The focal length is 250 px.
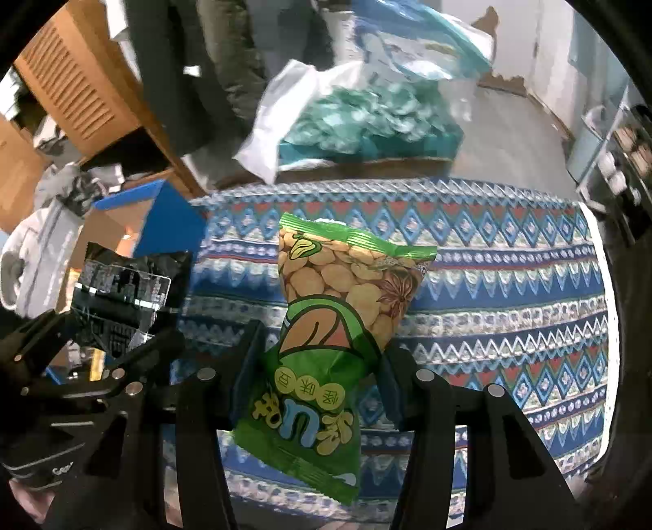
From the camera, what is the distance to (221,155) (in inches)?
27.57

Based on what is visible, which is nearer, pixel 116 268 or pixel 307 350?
pixel 307 350

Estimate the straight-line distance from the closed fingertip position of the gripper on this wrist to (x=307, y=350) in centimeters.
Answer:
4.3

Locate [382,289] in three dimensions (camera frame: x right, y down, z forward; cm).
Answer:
(2.6, 1.0, 9.7)

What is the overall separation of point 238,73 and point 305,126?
6.73 inches

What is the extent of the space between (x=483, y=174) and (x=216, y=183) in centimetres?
97.3

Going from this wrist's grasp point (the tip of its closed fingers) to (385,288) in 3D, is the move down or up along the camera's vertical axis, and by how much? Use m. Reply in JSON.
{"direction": "up", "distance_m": 0.027}

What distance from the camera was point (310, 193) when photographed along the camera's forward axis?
0.325 metres

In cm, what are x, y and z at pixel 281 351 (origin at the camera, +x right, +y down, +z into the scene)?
(-1.3, 3.3, 8.9)

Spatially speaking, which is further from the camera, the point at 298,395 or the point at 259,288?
the point at 259,288

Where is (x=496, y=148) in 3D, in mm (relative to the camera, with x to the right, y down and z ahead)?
(792, -503, 802)

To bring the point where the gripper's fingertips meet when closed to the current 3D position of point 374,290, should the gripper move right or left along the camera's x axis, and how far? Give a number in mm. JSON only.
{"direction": "right", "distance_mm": 22}

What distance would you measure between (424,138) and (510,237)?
0.226 m

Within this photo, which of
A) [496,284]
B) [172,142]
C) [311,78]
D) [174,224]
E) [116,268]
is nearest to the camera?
[116,268]

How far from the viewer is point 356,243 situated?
115 millimetres

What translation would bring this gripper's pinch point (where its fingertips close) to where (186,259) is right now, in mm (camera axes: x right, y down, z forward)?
(-76, -39, 3)

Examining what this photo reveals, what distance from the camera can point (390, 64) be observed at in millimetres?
295

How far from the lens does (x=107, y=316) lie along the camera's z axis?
11.3 cm

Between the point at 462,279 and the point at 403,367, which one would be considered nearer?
the point at 403,367

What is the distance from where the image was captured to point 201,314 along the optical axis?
280 mm

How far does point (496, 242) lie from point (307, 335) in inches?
11.58

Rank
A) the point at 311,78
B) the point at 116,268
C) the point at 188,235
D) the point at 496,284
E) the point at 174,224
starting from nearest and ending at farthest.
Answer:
the point at 116,268 < the point at 496,284 < the point at 174,224 < the point at 188,235 < the point at 311,78

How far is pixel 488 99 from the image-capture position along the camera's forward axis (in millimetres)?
953

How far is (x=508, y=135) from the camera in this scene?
2.688 ft

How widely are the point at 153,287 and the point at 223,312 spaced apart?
0.166 metres

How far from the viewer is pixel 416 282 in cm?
10.5

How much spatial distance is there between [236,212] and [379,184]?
19.9cm
